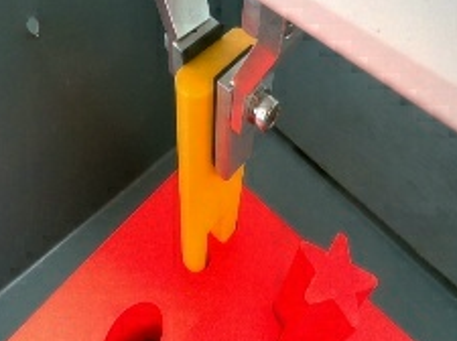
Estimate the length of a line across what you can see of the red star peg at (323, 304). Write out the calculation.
Actual span ~ 4.0 cm
Edges: (284, 284), (355, 320)
Span in pixels = sqrt((355 - 284)**2 + (320 - 284)**2) = 80 px
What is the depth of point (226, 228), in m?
0.195
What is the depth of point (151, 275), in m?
0.190
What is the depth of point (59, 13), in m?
0.201
